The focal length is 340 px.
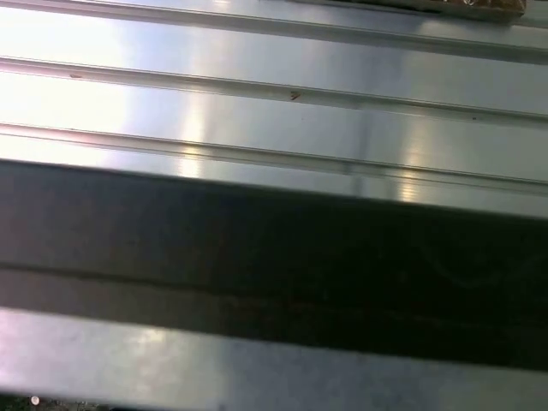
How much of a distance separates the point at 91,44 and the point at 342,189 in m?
0.180

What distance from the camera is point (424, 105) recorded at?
0.208 m

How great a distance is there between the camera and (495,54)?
20.8cm

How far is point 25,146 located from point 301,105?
0.567 feet

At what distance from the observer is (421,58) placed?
0.683ft

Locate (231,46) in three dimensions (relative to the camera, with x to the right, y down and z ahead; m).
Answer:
(-0.026, -0.101, 0.209)

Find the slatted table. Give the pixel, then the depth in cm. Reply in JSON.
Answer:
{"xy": [258, 103], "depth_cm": 20.9}

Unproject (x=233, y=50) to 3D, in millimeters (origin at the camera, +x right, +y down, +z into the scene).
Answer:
(-25, -99, 209)

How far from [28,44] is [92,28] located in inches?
1.58

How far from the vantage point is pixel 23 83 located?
0.680 ft

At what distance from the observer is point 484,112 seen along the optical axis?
0.680ft

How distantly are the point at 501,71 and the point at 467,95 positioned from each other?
26mm

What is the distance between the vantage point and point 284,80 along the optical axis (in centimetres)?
20.9

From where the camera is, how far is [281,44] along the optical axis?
20.9cm

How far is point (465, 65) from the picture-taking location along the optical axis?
0.681 ft
